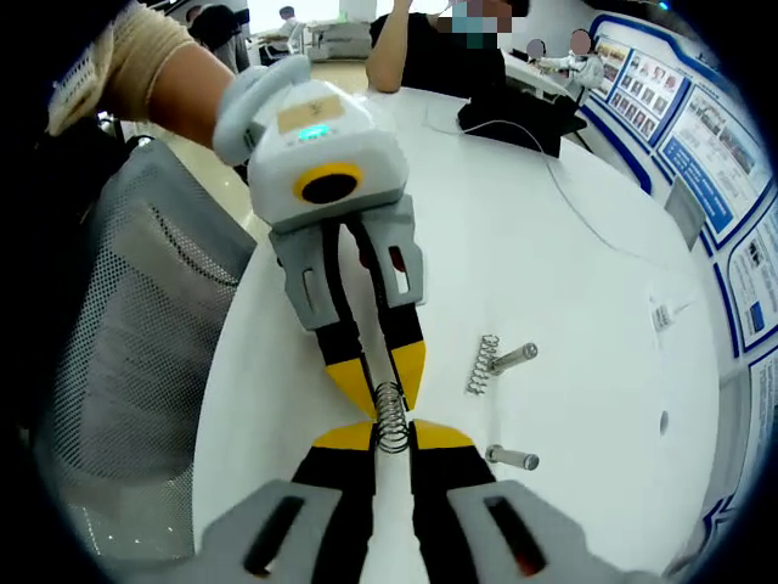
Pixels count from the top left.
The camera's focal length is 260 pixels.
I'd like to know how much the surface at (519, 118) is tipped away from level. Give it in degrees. 86
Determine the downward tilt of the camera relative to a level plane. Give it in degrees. 63
